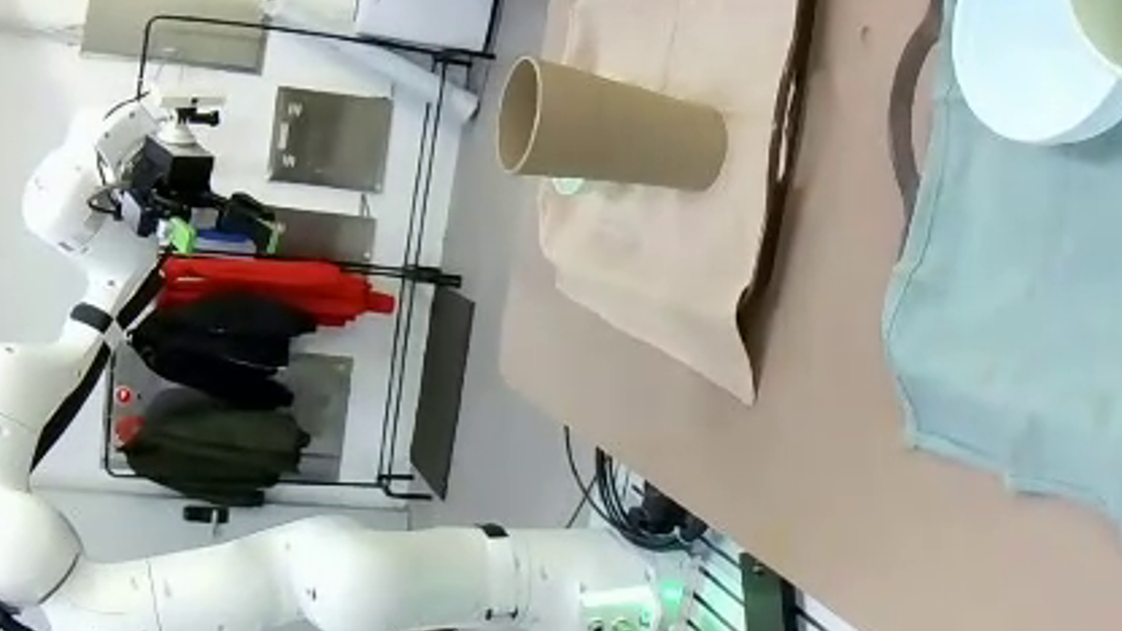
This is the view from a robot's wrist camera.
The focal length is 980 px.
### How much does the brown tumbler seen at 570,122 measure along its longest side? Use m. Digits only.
0.171

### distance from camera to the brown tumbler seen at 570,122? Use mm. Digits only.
642

